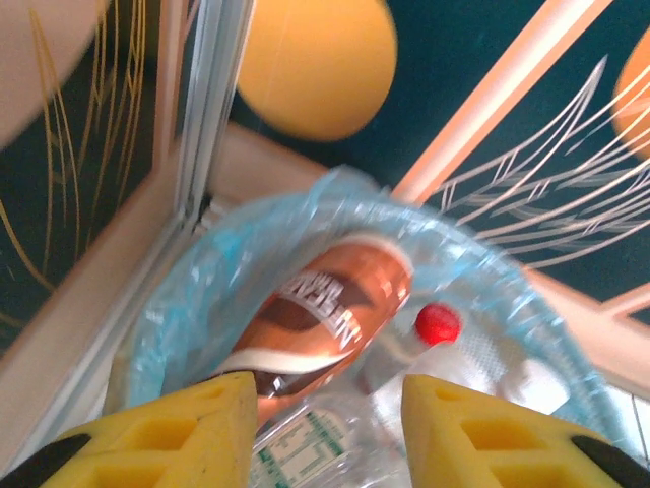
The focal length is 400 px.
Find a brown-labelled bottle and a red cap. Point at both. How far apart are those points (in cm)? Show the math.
Brown-labelled bottle: pixel (317, 322), depth ≈ 19.8 cm
Red cap: pixel (439, 324), depth ≈ 27.1 cm
Gap in the image plane ≈ 8.3 cm
Depth gap = 27.1 - 19.8 = 7.3 cm
Straight-line distance = sqrt(gap in the image plane^2 + depth gap^2) = sqrt(8.3^2 + 7.3^2) = 11.1 cm
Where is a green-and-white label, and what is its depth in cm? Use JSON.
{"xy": [312, 442], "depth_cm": 17.2}
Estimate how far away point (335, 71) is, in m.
0.400
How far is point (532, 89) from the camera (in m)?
0.367
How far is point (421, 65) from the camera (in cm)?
37.5
